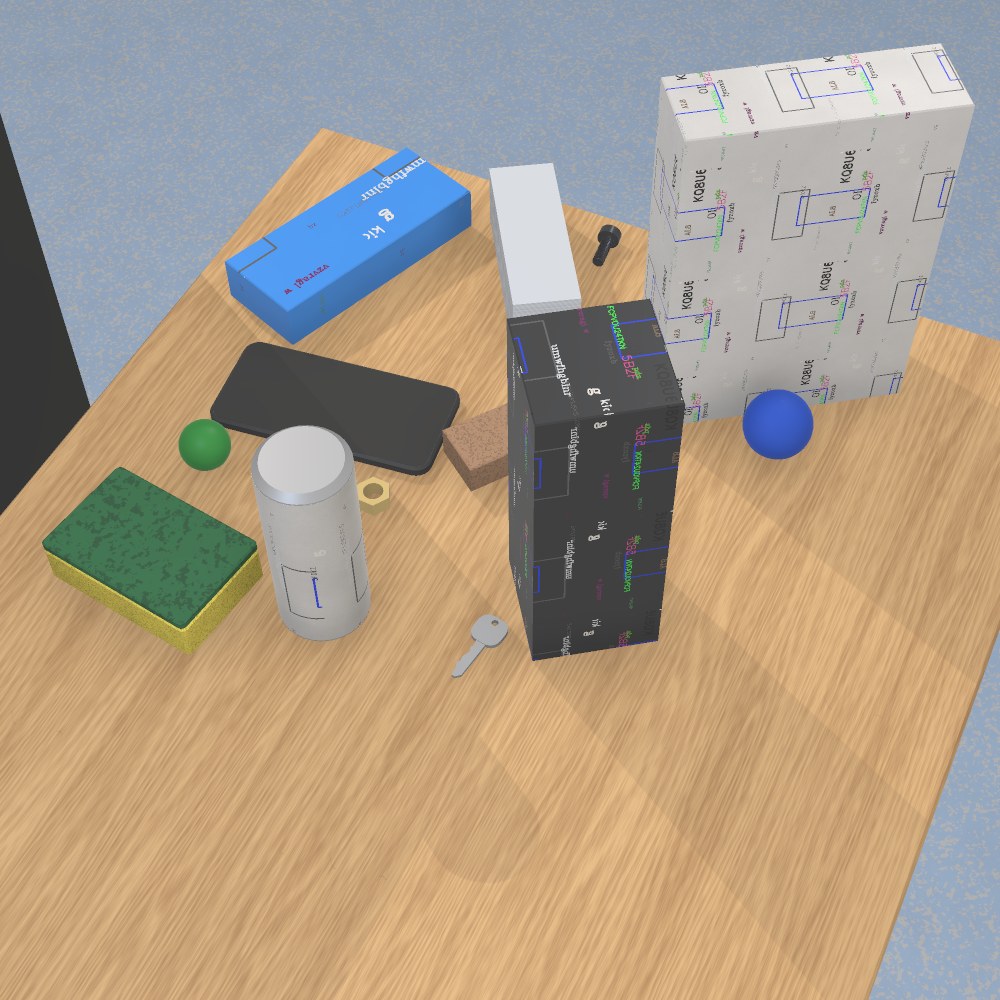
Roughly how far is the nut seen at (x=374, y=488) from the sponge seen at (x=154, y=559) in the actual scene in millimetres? Around 142mm.
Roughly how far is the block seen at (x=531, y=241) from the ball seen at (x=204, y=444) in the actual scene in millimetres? Around 252mm.
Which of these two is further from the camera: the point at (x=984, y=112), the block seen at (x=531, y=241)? The point at (x=984, y=112).
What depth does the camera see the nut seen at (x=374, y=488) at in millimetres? Around 1018mm.
